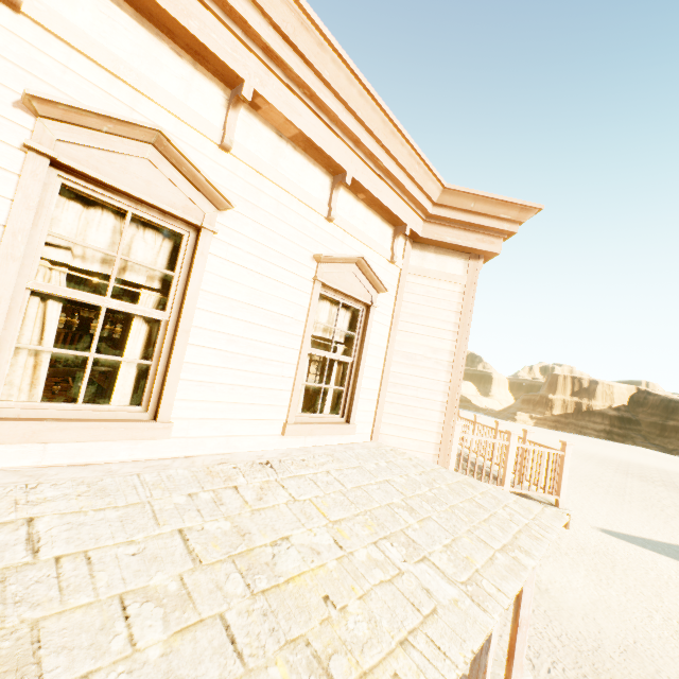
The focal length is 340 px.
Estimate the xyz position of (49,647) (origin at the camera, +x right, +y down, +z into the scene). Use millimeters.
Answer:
(-1184, 1258, 1386)

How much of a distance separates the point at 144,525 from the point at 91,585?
0.47 metres

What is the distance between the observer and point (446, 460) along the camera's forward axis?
524cm

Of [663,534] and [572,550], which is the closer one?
[572,550]

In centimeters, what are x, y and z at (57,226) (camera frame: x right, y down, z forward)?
(-200, -80, 241)

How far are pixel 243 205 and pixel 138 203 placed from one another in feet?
3.00

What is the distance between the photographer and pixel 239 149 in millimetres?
3127

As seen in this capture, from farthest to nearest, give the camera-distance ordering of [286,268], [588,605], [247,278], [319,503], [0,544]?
[588,605], [286,268], [247,278], [319,503], [0,544]

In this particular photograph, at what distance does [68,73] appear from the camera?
2.22m

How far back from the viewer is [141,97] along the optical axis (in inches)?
100

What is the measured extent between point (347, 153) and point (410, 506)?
13.2ft

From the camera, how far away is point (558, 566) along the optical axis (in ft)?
36.6

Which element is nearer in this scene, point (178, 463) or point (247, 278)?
point (178, 463)

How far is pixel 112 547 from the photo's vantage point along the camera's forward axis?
192 centimetres

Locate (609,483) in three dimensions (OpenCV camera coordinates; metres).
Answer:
(22.32, 11.88, 28.06)

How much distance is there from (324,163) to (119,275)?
2.46 metres

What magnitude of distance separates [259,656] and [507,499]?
14.6ft

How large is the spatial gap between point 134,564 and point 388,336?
4.06 m

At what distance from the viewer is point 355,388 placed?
4.70 metres

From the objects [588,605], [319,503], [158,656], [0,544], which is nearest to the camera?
[158,656]

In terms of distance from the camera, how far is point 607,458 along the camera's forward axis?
152 feet

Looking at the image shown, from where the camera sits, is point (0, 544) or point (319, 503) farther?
point (319, 503)

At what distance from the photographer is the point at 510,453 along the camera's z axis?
5.41 meters
